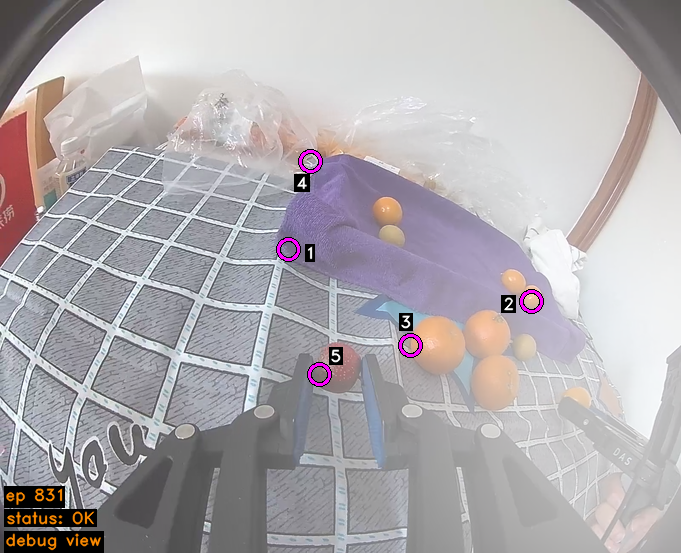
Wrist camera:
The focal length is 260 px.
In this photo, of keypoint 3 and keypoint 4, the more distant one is keypoint 4.
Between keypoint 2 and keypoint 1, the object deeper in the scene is keypoint 2.
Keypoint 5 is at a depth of 114mm.
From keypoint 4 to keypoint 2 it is 320mm.
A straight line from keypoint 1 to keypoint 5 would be 96mm long.
